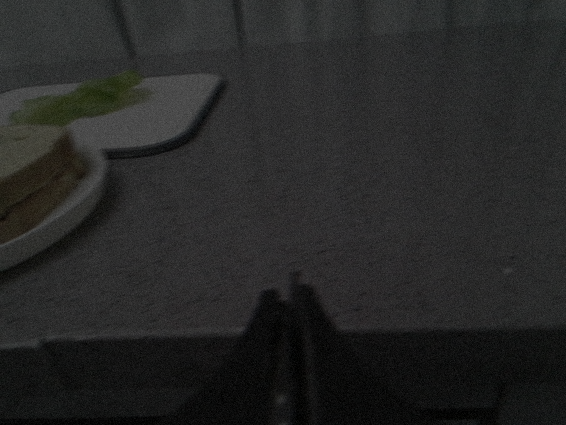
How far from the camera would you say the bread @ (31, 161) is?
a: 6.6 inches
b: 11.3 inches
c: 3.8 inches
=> b
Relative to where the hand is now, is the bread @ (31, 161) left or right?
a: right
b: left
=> b
